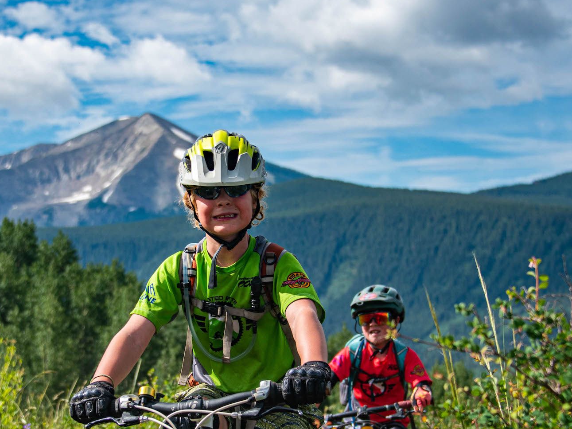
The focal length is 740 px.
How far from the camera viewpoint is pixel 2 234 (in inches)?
2971

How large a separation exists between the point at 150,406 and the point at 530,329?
1.35 metres

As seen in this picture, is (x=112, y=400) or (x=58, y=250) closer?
(x=112, y=400)

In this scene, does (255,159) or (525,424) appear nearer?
(525,424)

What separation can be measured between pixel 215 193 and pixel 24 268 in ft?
232

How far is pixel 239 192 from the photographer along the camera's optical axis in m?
3.32

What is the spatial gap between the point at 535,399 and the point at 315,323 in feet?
3.67

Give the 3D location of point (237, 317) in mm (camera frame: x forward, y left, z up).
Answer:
(3229, 217, -457)

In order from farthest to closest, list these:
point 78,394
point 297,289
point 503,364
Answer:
point 297,289
point 78,394
point 503,364

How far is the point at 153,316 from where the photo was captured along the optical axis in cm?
329

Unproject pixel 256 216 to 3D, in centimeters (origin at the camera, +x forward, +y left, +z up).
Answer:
(347, 14, -1)

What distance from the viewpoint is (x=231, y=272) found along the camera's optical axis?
3.33m

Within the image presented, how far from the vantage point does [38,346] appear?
5370 centimetres

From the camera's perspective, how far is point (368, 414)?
16.0 feet

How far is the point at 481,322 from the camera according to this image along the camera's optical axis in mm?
2155

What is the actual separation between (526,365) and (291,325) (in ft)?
3.95

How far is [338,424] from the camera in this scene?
194 inches

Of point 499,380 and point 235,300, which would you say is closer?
point 499,380

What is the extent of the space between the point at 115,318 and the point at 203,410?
56.9 meters

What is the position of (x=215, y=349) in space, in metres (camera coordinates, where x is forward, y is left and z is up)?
(3.31, 0.32, -0.61)

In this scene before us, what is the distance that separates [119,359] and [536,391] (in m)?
1.71

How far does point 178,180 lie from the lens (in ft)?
11.7

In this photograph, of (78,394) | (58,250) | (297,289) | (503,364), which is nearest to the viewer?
(503,364)
